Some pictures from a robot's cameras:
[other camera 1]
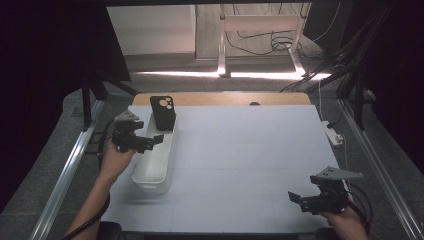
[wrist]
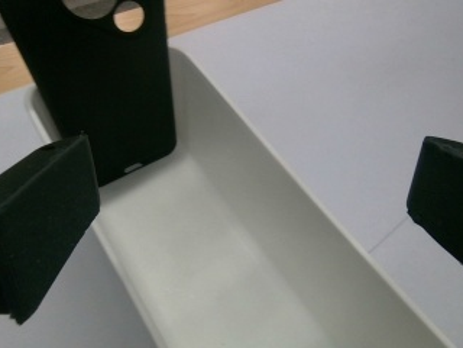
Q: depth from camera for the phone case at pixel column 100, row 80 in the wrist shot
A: Roughly 183 mm.
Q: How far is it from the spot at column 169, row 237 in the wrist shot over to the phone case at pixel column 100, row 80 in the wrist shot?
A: About 114 mm, straight-line.
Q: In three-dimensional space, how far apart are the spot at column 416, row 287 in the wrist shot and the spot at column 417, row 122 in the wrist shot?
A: Approximately 179 mm.
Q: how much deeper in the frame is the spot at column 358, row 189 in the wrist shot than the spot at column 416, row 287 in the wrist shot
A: By about 42 mm.
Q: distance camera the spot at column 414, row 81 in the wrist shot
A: Approximately 365 mm.
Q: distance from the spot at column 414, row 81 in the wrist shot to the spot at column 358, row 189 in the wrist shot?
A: Around 184 mm.
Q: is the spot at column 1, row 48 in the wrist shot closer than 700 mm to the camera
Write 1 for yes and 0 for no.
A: 1
